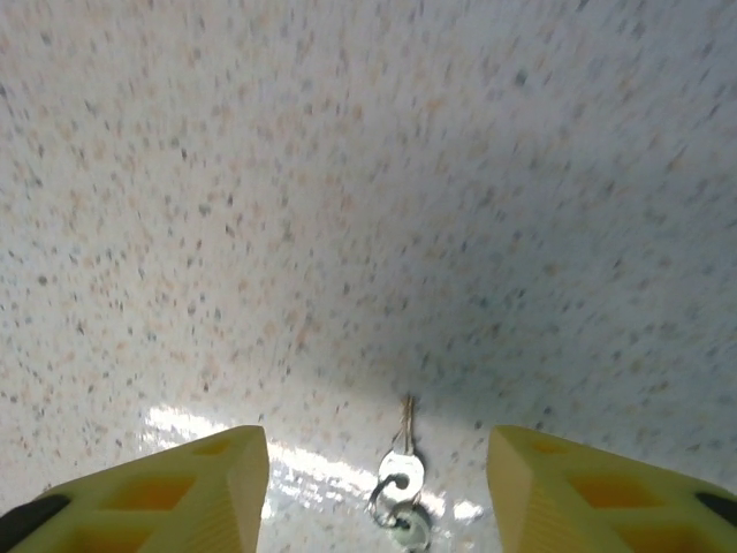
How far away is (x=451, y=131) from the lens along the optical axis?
0.456 feet

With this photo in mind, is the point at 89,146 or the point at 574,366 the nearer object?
the point at 574,366

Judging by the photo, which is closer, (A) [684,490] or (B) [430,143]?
(A) [684,490]

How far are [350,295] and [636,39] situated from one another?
11.3cm

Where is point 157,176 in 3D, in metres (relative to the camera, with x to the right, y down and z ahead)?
(-0.075, -0.037, 0.158)

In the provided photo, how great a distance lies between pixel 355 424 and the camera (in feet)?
0.473

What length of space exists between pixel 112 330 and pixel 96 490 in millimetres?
109

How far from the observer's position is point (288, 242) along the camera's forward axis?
0.488 ft

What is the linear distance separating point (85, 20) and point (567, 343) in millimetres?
201

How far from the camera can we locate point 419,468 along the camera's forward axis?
140 mm

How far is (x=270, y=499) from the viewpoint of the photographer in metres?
0.149

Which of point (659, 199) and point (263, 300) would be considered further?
point (263, 300)

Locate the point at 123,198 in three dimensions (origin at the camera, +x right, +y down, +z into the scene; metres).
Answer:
(-0.088, -0.030, 0.160)

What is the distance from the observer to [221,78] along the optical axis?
15.4 centimetres

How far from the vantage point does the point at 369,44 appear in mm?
144

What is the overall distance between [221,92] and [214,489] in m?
0.132

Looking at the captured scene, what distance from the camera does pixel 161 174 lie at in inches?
6.21
